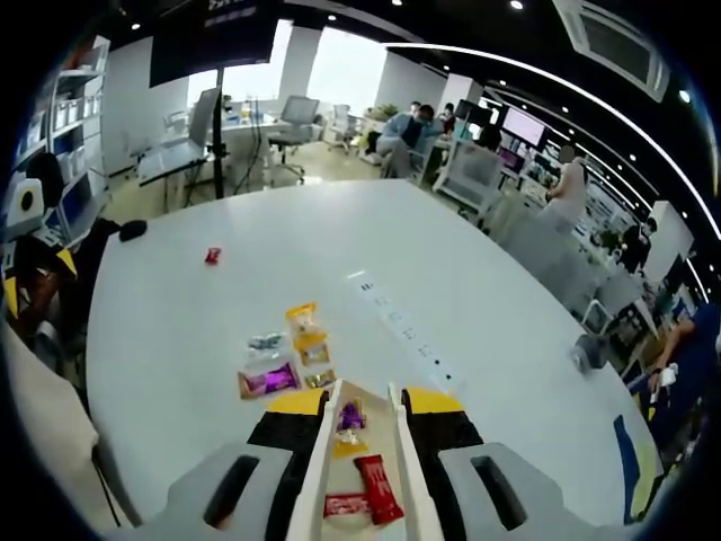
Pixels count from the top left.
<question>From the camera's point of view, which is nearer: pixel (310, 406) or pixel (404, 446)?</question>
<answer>Pixel (404, 446).</answer>
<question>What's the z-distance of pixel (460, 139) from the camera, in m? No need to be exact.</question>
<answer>1.62 metres.</answer>
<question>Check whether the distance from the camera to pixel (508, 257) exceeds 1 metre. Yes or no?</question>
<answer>No.</answer>
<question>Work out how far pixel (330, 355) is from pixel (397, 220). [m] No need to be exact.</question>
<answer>0.49 metres.</answer>
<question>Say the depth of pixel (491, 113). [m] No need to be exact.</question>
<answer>2.47 metres.</answer>
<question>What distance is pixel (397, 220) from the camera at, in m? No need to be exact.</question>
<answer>0.71 metres.</answer>
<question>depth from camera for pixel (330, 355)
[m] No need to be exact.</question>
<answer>0.35 metres.</answer>
